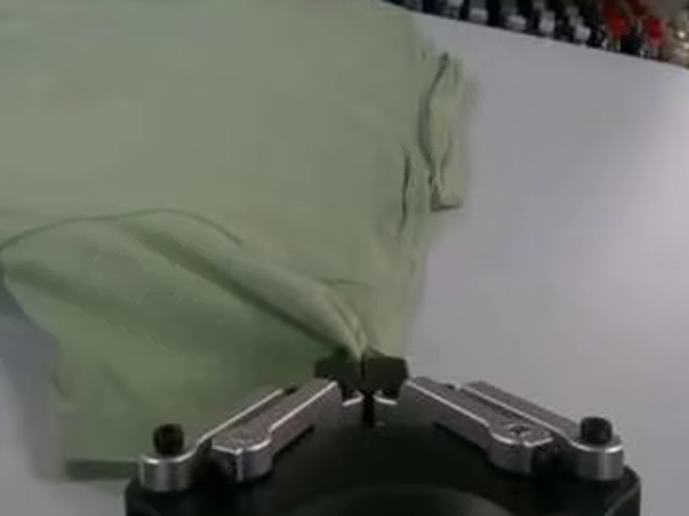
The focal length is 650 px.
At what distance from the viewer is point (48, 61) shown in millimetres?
427

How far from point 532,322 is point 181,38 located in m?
0.33

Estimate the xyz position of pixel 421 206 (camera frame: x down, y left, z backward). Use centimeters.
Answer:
(-3.0, -4.5, -38.0)

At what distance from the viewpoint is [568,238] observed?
0.39 meters

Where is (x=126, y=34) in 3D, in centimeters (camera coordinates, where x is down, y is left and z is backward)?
(-16.6, 16.2, -47.6)

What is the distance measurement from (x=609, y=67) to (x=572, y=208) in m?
0.26

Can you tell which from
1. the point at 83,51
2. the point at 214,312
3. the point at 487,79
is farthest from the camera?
the point at 487,79

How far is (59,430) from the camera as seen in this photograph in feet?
0.77

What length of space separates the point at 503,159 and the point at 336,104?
4.75 inches

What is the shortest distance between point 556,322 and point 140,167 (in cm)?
23.5

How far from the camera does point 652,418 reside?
29.5 centimetres

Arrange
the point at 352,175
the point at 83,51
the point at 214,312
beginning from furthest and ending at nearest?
the point at 83,51 > the point at 352,175 > the point at 214,312

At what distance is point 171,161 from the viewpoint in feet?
1.18

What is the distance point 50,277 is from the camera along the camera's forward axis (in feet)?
0.85

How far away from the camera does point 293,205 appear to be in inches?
13.88

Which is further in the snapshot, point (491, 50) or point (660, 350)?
point (491, 50)

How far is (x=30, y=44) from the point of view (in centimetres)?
44.1

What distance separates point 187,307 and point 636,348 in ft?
0.73

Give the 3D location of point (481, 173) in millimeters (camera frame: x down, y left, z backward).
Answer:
(-56, -90, -426)

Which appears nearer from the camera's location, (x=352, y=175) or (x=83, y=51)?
(x=352, y=175)

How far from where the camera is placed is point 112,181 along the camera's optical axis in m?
0.34

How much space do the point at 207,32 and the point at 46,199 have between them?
237 millimetres

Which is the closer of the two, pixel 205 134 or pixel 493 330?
pixel 493 330
